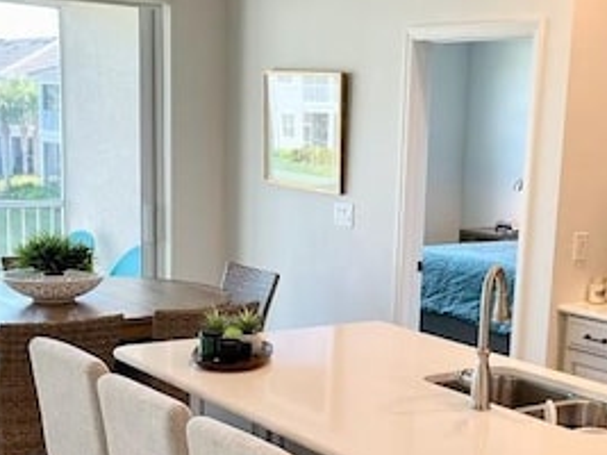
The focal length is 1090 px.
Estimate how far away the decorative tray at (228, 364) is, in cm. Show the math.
Edges: (191, 357), (272, 355)
True size ≈ 23.9 cm
Size in pixels = √((272 − 191)² + (357 − 355)²) = 81 px
Depth = focal length × true size ÷ size in pixels = 1090 × 23.9 ÷ 81 = 321.6 cm
